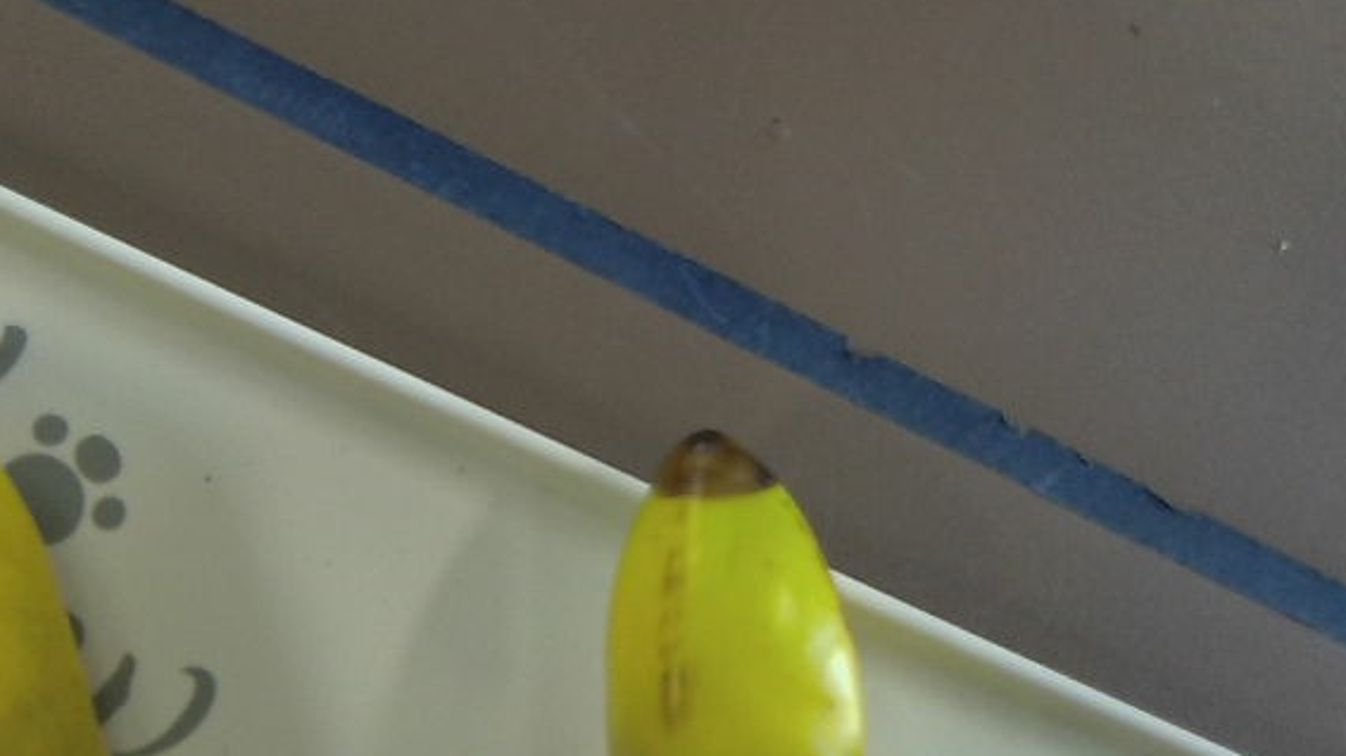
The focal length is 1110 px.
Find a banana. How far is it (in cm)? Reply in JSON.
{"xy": [733, 695], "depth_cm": 12.1}
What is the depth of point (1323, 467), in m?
0.201
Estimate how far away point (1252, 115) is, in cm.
20.7
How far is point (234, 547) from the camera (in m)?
0.174
